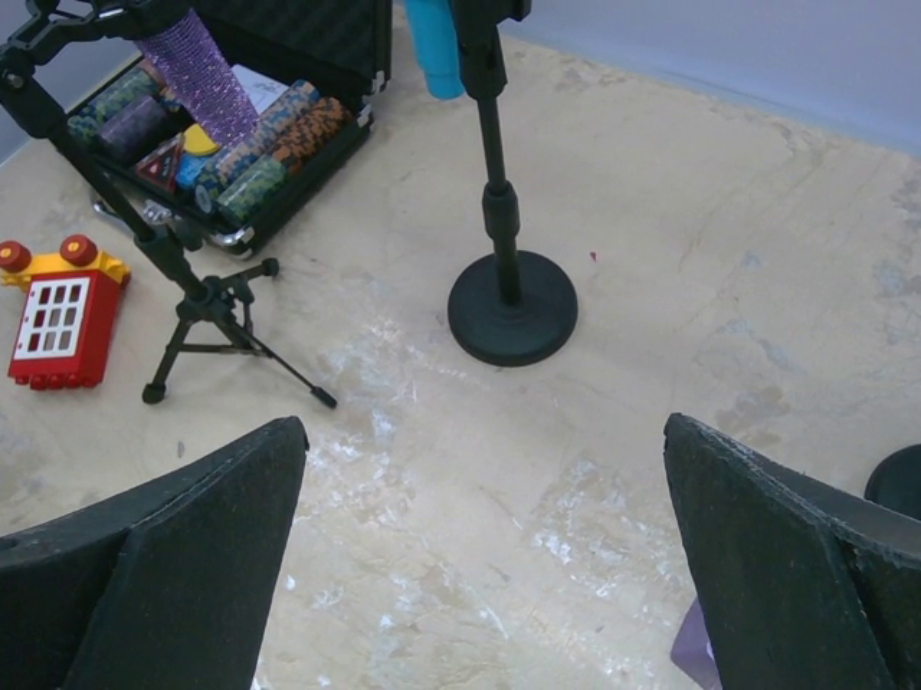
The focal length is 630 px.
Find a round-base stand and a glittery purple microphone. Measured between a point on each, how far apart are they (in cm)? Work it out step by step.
Round-base stand: pixel (511, 334), depth ~ 50.8 cm
Glittery purple microphone: pixel (180, 51), depth ~ 34.3 cm
Difference across the image ~ 24.3 cm
Depth difference = 50.8 - 34.3 = 16.5 cm
Total distance = sqrt(difference across the image**2 + depth difference**2) = sqrt(24.3**2 + 16.5**2) = 29.4 cm
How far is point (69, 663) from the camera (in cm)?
6.1
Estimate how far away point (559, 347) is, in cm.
51.4
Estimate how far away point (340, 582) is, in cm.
44.4
